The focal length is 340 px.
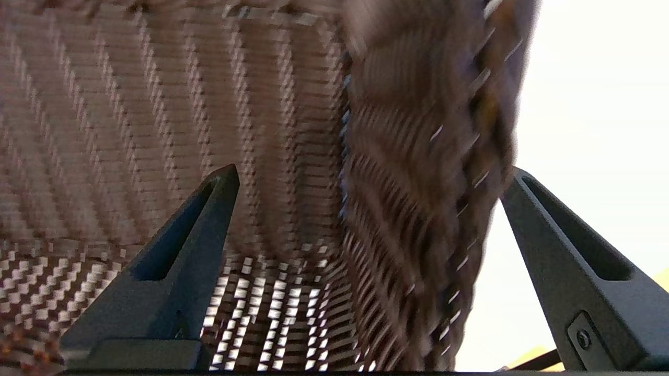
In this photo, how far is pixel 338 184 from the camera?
0.159m

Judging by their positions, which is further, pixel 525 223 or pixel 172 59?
pixel 172 59

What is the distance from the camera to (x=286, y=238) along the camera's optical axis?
0.167 meters

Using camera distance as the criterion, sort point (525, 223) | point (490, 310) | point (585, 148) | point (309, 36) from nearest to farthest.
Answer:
1. point (525, 223)
2. point (309, 36)
3. point (585, 148)
4. point (490, 310)

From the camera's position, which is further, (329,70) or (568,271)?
(329,70)

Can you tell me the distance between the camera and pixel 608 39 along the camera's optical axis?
16.5 cm

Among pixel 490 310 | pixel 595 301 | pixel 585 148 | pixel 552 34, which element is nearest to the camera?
pixel 595 301

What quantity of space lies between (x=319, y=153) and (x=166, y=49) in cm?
7.7

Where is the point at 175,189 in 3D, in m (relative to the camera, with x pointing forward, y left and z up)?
(0.158, 0.075, 0.000)

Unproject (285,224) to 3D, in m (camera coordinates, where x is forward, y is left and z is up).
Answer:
(0.164, 0.024, -0.017)

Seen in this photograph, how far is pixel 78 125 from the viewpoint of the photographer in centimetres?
15.0

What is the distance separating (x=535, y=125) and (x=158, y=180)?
0.639ft

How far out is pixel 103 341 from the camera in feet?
0.204

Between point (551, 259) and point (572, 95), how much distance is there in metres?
0.127

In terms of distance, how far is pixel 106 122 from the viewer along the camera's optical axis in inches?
5.86

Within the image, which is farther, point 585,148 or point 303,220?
point 585,148

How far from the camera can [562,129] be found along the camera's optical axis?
18.1 centimetres

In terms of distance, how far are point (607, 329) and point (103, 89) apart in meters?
0.188

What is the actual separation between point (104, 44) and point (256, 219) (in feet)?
0.318

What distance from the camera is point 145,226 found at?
16.5 cm

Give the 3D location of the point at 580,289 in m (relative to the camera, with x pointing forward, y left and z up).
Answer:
(0.078, -0.057, -0.023)

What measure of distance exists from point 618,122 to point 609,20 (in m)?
0.052

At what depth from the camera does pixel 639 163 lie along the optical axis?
186 millimetres
